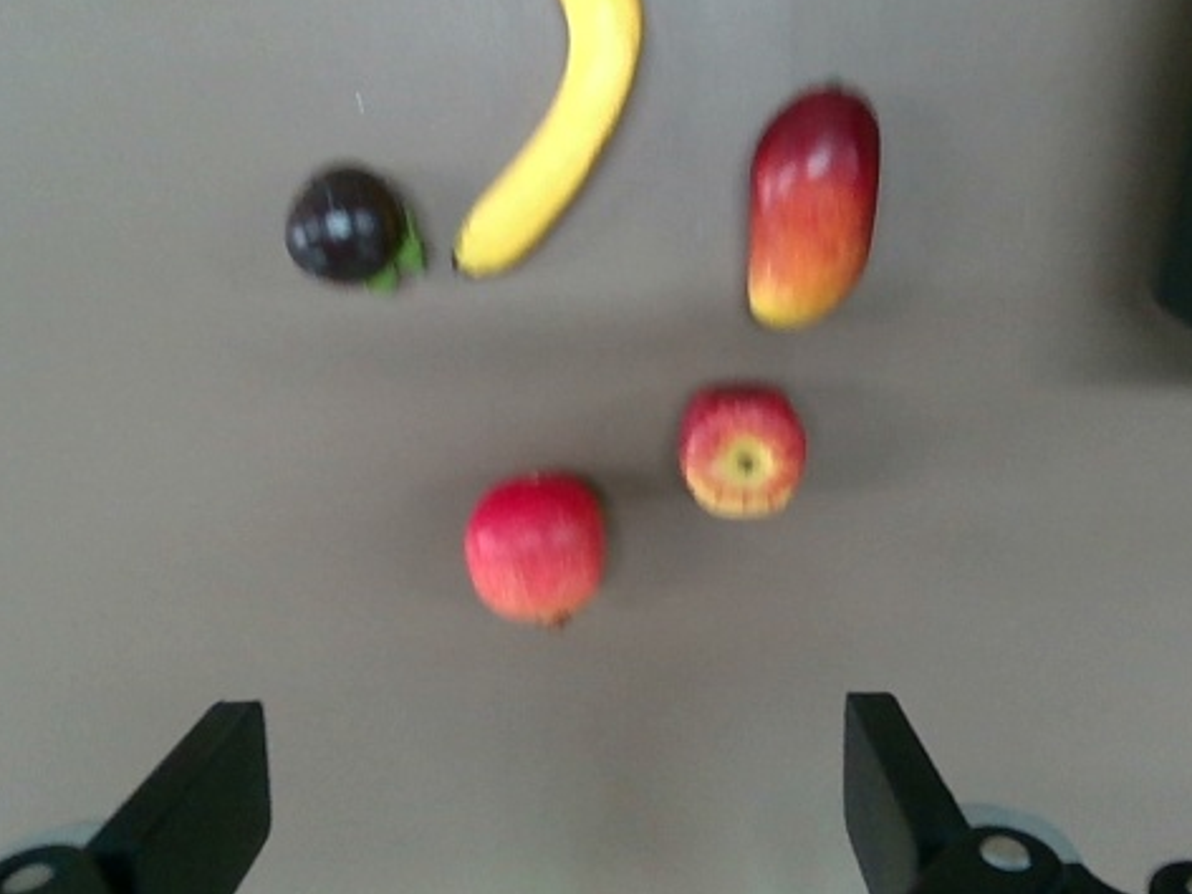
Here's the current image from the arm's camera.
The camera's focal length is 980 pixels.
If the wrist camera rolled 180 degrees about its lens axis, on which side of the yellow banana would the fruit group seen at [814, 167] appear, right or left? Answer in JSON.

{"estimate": "left"}

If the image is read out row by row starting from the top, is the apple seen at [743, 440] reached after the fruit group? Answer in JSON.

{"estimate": "yes"}

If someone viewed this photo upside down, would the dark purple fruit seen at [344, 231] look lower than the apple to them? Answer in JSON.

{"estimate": "yes"}

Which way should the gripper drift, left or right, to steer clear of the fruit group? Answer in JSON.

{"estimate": "left"}

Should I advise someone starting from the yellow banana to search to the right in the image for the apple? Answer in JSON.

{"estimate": "yes"}

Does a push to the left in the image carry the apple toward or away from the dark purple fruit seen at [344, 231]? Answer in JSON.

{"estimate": "toward"}

